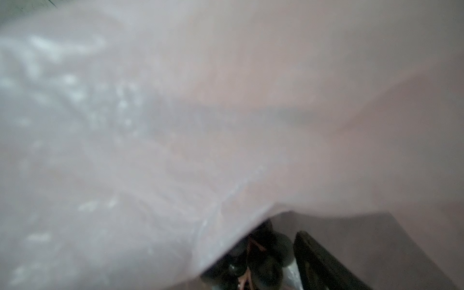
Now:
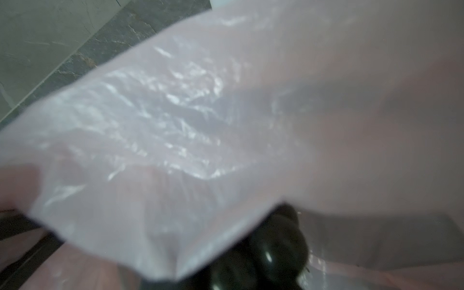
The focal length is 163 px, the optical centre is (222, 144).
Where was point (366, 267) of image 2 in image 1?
out of view
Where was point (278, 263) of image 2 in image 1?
on the gripper
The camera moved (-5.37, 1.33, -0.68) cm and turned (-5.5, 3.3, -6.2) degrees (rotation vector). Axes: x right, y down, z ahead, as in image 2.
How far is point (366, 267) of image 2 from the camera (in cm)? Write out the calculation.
In image 1: out of view, so can't triangulate
Estimated depth ≈ 12.9 cm
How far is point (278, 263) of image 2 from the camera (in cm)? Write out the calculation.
In image 1: it moves with the camera, so can't triangulate
Estimated depth ≈ 6.5 cm
